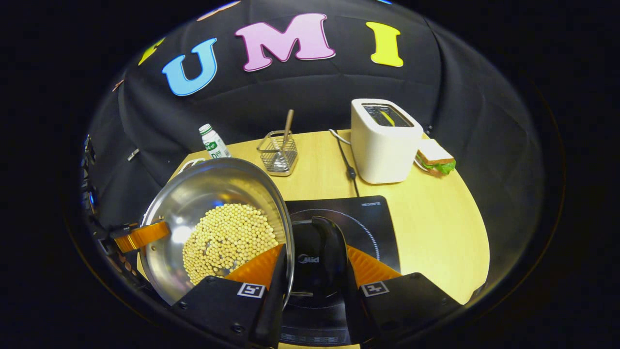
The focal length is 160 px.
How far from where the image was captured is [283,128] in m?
0.688

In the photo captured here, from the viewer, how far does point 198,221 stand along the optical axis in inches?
7.95

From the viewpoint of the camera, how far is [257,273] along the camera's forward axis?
7.9 centimetres

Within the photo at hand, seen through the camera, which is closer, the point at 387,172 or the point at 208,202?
the point at 208,202

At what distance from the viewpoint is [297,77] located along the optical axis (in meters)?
0.503

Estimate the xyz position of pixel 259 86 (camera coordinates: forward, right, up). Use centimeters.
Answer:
(51.7, -21.6, 44.1)

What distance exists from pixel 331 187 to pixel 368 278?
1.006 feet

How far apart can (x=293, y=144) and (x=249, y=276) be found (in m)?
0.397

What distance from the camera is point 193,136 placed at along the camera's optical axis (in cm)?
64.3

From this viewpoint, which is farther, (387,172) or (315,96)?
(315,96)

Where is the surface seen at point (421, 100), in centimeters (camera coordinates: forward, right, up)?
(54.2, 56.9, 45.7)

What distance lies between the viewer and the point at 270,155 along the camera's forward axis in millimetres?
384

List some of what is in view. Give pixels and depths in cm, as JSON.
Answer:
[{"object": "cooktop", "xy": [373, 220], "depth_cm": 24.2}]

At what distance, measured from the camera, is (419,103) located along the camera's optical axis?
1.838ft

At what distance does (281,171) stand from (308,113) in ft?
1.264

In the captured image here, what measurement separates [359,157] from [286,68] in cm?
50.0

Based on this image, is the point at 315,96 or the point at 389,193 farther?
the point at 315,96

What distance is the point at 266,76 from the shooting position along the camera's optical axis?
1.596 ft
